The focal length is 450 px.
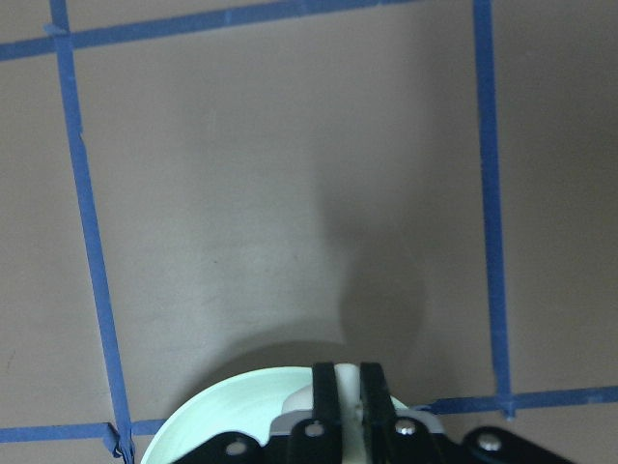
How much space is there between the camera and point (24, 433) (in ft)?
0.96

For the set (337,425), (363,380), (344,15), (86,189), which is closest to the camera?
(337,425)

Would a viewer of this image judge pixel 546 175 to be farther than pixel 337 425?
Yes

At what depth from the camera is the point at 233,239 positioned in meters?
0.27

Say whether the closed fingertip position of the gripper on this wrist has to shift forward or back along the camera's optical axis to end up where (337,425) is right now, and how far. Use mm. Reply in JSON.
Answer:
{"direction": "back", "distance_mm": 40}

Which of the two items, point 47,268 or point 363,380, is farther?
point 47,268

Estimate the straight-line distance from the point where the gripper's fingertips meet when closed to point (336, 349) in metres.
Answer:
0.11

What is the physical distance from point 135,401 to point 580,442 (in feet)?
0.90

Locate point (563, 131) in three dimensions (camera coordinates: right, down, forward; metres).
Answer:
(0.139, -0.056, 0.248)

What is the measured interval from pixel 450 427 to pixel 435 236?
0.385ft

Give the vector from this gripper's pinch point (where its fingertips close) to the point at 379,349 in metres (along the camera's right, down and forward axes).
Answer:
(0.028, 0.012, 0.109)

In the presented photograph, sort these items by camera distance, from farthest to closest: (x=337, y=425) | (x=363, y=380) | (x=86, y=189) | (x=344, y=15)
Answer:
(x=86, y=189)
(x=344, y=15)
(x=363, y=380)
(x=337, y=425)

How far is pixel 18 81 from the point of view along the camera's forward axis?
0.27 metres

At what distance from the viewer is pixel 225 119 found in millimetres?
260

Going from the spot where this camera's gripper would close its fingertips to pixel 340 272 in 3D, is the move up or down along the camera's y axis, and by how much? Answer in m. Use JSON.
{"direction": "up", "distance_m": 0.035}

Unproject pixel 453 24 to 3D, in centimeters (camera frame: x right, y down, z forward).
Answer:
(7.8, -11.5, 24.5)

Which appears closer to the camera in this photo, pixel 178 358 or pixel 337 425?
pixel 337 425

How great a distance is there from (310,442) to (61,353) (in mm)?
238

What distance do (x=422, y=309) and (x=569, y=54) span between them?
0.16 metres

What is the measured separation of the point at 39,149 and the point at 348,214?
0.625ft

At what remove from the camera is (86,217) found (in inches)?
10.75

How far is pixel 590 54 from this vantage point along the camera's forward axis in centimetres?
24.2

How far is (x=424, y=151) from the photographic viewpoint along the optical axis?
0.25 metres

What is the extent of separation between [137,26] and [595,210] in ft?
0.92

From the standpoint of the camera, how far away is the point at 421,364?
268 millimetres

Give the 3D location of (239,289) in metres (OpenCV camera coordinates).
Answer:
(-0.043, 0.034, 0.271)

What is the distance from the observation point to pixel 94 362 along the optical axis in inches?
11.15
